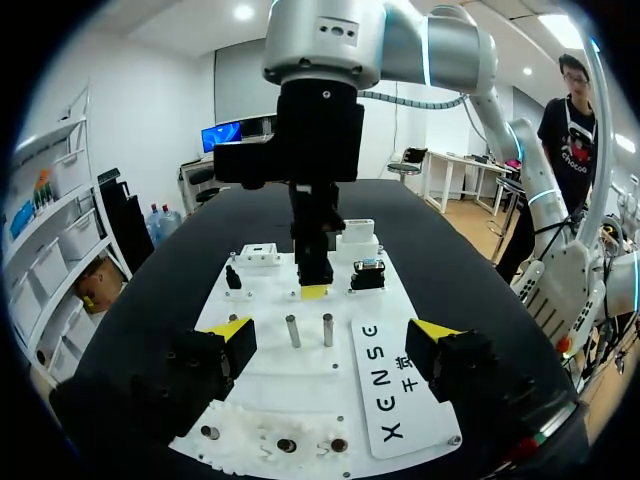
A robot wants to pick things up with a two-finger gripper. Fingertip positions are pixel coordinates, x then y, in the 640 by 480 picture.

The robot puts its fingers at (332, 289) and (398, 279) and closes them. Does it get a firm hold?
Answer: Yes

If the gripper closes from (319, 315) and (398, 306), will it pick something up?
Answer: No

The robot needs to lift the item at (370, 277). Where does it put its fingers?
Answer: [[336, 282], [397, 284]]

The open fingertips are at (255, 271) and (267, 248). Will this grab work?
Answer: Yes

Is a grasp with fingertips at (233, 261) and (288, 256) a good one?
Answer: Yes

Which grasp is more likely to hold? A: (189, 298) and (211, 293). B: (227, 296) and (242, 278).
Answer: B

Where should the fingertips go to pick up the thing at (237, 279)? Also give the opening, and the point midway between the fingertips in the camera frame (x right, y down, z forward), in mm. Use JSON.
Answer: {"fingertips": [[224, 296], [246, 278]], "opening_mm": 41, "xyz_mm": [-116, 53, 238]}

